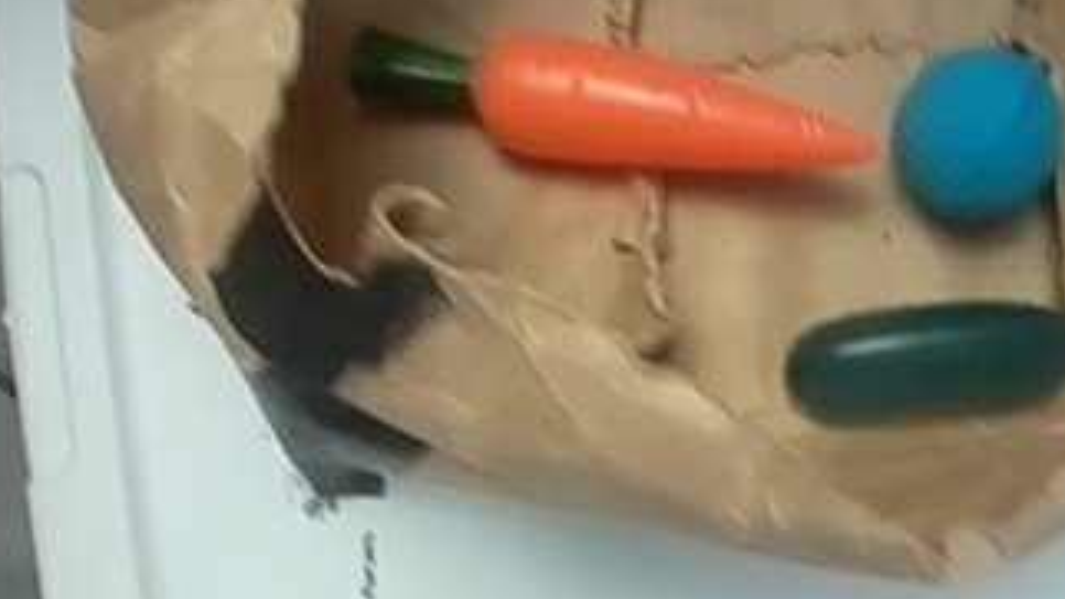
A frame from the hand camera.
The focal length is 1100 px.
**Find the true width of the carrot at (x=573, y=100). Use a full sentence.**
The real-world width of the carrot at (x=573, y=100) is close to 27 mm.

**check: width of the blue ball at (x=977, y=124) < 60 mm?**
yes

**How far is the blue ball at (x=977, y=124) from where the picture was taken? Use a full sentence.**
The camera sees the blue ball at (x=977, y=124) at a depth of 244 mm.

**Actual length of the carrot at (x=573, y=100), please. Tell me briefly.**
Along its longest axis, the carrot at (x=573, y=100) measures 125 mm.

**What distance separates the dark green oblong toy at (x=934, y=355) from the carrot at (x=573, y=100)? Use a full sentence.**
Between the dark green oblong toy at (x=934, y=355) and the carrot at (x=573, y=100), the distance is 102 mm.

